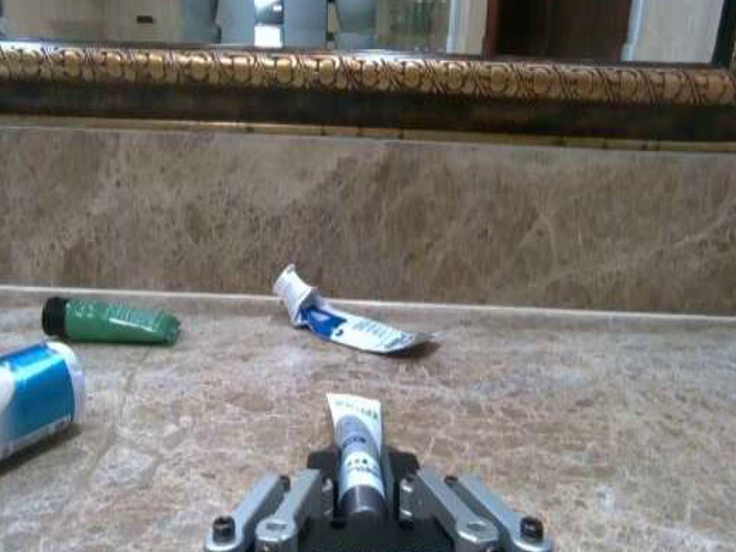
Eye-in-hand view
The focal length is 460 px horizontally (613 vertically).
(1) From end to end, how long is the green packet at pixel (108, 319)? In m, please.
Solution: 0.102m.
(2) Kindly provide the distance between the white sachet at pixel (351, 325) and the green packet at pixel (108, 319). In m, please.
Solution: 0.193m.
